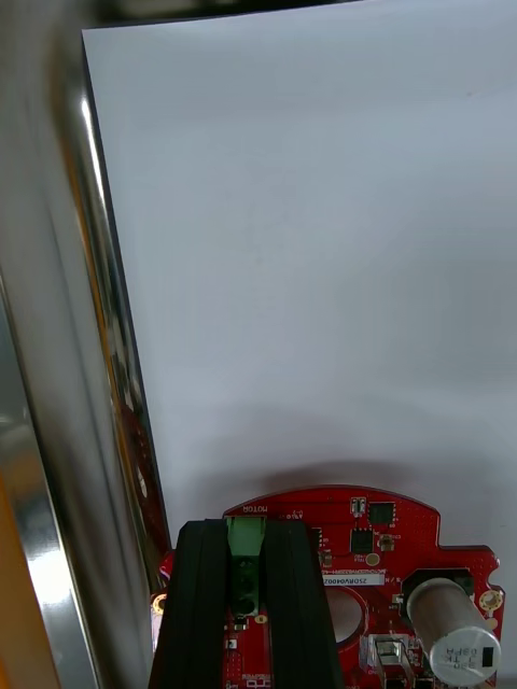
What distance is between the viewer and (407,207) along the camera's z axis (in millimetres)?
105

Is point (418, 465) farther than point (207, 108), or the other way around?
point (418, 465)

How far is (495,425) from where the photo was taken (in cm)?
11.8

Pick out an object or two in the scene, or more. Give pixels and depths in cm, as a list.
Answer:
- board (378, 538): 11.2 cm

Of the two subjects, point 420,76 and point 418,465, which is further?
point 418,465

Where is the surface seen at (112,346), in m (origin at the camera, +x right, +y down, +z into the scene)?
(-0.037, 0.003, 0.117)

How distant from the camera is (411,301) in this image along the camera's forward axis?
0.111 meters

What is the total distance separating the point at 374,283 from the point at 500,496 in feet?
0.246

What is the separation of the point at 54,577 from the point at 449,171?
0.167 meters

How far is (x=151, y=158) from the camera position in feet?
0.343

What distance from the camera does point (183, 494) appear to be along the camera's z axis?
0.127 metres

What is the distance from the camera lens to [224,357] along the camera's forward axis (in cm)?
11.6

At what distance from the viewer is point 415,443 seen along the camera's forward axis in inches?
4.74

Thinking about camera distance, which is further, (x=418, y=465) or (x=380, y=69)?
(x=418, y=465)

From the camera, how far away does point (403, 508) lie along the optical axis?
11.1cm

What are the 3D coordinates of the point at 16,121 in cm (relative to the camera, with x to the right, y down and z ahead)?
(-5.7, -5.2, 10.3)

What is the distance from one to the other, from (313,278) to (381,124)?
0.132 feet

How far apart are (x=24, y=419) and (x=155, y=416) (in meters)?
0.039
